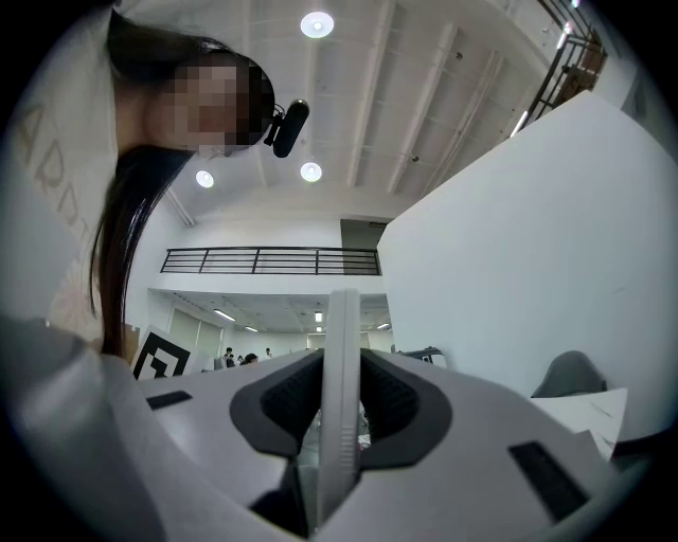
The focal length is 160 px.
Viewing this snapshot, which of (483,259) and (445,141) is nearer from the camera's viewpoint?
(483,259)

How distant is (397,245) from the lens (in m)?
2.88

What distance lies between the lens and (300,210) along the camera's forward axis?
160.92 inches

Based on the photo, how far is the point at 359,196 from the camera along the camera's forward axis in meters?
4.59

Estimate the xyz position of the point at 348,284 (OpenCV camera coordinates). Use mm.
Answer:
(110, 251, 3275)

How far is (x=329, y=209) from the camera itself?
13.909 ft

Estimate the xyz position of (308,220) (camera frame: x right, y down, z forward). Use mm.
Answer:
(-910, -1383, 4155)

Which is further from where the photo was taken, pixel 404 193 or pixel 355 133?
pixel 404 193

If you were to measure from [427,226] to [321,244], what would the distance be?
2.52 m

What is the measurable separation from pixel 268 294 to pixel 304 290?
2.354ft

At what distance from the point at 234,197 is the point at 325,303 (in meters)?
4.15

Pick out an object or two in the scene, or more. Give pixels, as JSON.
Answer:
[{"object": "remote control", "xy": [341, 359]}]

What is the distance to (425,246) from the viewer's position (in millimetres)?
2083

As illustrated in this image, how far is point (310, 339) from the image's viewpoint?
5996mm

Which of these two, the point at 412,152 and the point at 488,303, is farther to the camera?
the point at 412,152

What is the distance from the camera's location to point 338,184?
4.57 metres

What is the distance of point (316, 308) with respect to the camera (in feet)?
13.71

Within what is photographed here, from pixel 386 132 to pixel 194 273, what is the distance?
18.762 feet
